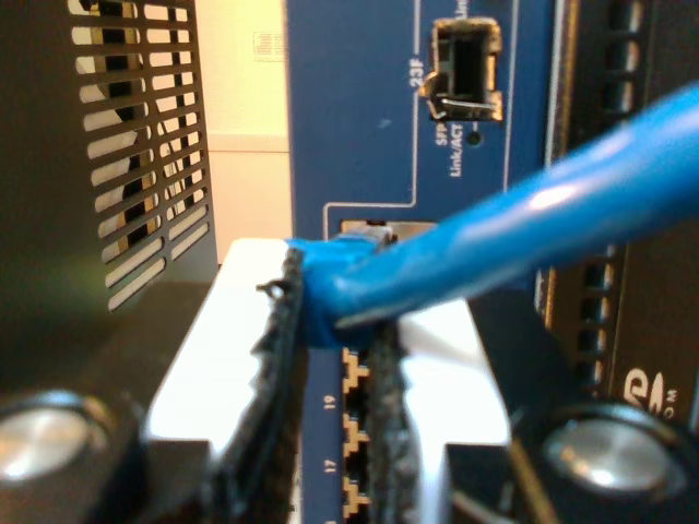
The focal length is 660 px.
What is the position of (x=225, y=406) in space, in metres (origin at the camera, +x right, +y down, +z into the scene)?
(-0.014, 0.015, 0.070)

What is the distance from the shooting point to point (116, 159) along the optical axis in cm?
38.1

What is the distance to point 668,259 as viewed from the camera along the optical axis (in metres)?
0.105

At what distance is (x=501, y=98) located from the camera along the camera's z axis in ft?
0.370

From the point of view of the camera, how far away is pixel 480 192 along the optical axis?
0.388 ft

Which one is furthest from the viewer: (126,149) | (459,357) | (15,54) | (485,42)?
(126,149)

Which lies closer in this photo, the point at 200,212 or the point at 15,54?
the point at 15,54

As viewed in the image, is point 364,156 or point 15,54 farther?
point 15,54

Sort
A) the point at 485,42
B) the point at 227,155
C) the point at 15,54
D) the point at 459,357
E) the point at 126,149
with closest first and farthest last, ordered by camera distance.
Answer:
the point at 459,357 → the point at 485,42 → the point at 15,54 → the point at 126,149 → the point at 227,155

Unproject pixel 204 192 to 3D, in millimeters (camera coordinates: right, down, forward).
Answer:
(-122, -54, 532)

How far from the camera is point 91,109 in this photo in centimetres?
35.1

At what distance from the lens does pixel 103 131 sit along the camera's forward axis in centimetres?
36.5

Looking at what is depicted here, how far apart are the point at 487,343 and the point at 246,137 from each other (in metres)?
2.446

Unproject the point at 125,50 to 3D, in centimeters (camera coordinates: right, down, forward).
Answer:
(-13.3, -12.0, 38.5)

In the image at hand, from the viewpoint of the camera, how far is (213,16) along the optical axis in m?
2.384

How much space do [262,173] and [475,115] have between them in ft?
7.864

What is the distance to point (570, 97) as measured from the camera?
102 millimetres

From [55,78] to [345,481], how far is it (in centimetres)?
26.0

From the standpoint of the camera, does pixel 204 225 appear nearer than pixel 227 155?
Yes

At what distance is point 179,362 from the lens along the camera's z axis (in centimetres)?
7.7

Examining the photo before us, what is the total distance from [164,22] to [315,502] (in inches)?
15.41

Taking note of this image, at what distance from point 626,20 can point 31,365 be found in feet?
0.984

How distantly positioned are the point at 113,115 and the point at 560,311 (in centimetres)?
32.9
